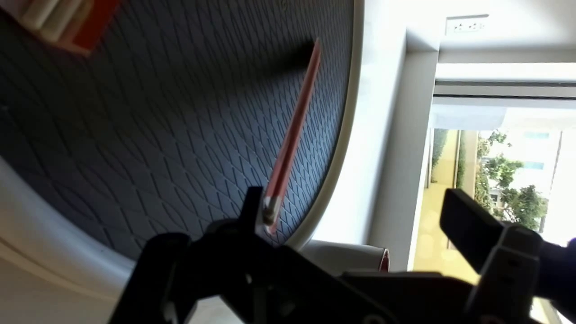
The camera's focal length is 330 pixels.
### What's the camera depth reading for pixel 375,256? Reply in plain English.
Somewhere near 32 centimetres.

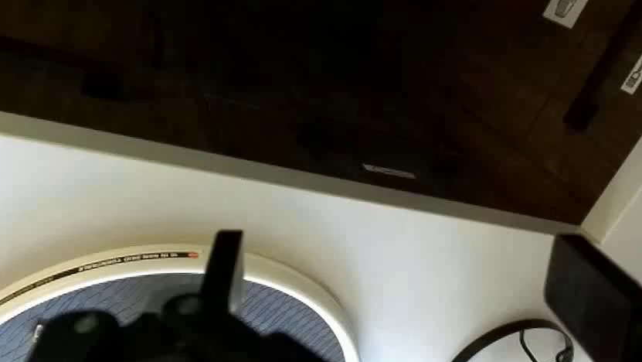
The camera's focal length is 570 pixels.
### What's the camera depth reading for pixel 633,215? Reply in plain English.
Somewhere near 67 centimetres.

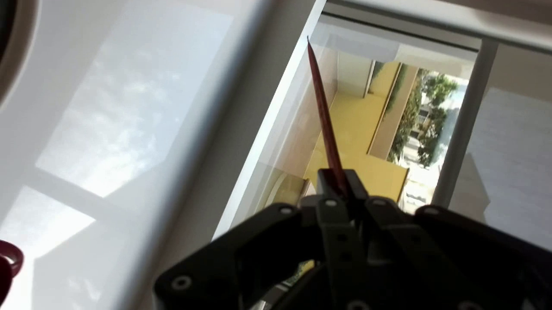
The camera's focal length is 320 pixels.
### What's the camera depth reading for pixel 215,59? Reply in plain English.
Somewhere near 70 centimetres.

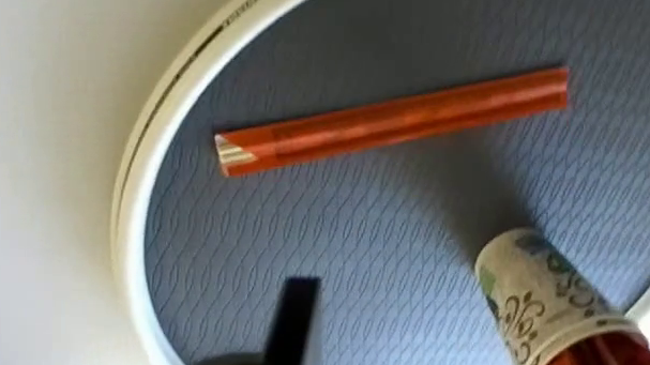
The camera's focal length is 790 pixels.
### What's the camera depth reading for pixel 21,333? Reply in plain English.
Somewhere near 53 centimetres.

